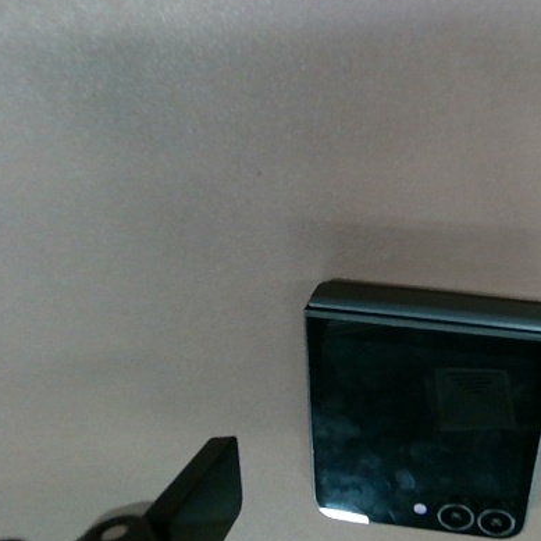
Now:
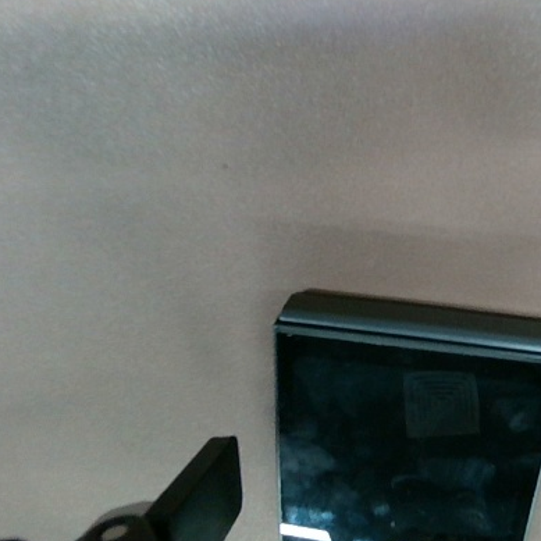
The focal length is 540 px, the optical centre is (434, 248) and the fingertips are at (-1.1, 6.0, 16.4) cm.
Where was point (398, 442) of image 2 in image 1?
[415, 412]
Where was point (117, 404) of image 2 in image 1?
[171, 381]
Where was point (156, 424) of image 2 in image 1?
[204, 399]
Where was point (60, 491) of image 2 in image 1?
[124, 458]
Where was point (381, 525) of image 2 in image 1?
[402, 486]
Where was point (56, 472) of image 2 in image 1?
[120, 441]
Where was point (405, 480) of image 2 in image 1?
[422, 446]
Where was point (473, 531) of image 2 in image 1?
[483, 492]
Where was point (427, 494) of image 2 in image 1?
[442, 459]
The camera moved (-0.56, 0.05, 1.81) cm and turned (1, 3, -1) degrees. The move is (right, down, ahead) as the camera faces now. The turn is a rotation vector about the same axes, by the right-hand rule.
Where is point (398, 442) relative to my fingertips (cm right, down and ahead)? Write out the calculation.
In image 1: (415, 412)
Lens distortion: small
Without the rotation = (415, 412) rotated by (-1, -3, 1) degrees = (383, 422)
Shift in y = 422 - 442 = -20 px
Pixels from centre = 422 - 248 = 174 px
Depth = (focal length * move down - pixels from centre * move ahead) / shift = (540 * 0.05 - 174 * 1.81) / (-20) = (27 - 314.94) / (-20) = -287.94 / (-20) = 14.4 cm
Right of the camera = (x - centre x) * depth / focal length = (398 - 434) * 14.4 / 540 = -1.0 cm
Down from the camera = (y - centre y) * depth / focal length = (442 - 248) * 14.4 / 540 = 5.2 cm
From the fingertips = (right, down, depth) - fingertips = (-1.0, 5.2, 14.4) - (-1.1, 6.0, 16.4) = (0.1, -0.8, -2.0) cm
Would the fingertips close on that exact spot? maybe
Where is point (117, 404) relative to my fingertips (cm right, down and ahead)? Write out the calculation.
In image 1: (171, 381)
Lens distortion: small, but the shift is too small to rely on once the turn is undone
Depth ≈ 15.9 cm
Right of the camera = (x - centre x) * depth / focal length = (117 - 434) * 15.9 / 540 = -9.3 cm
Down from the camera = (y - centre y) * depth / focal length = (404 - 248) * 15.9 / 540 = 4.6 cm
From the fingertips = (right, down, depth) - fingertips = (-9.3, 4.6, 15.9) - (-1.1, 6.0, 16.4) = (-8.2, -1.4, -0.5) cm
Would the fingertips close on that exact spot? no
